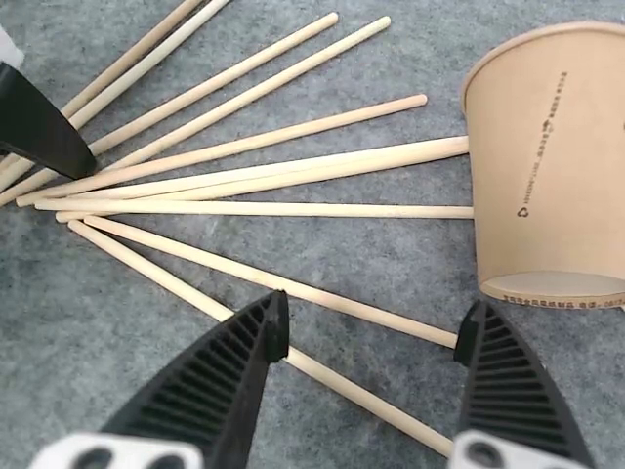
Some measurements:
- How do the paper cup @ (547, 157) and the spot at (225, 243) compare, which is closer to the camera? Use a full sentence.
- Measured from the camera, the closer of the paper cup @ (547, 157) and the spot at (225, 243) is the paper cup @ (547, 157).
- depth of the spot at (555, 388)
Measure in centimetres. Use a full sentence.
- Seen from the camera, the spot at (555, 388) lies at a depth of 9.8 cm.
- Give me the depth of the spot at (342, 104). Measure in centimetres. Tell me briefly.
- The spot at (342, 104) is at a depth of 21.9 cm.
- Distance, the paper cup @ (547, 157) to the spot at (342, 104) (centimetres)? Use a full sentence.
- Measured point to point, the paper cup @ (547, 157) and the spot at (342, 104) are 10.6 cm apart.
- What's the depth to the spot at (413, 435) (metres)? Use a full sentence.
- Seen from the camera, the spot at (413, 435) lies at a depth of 0.155 m.
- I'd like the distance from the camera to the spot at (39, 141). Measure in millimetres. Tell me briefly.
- The spot at (39, 141) is at a depth of 163 mm.
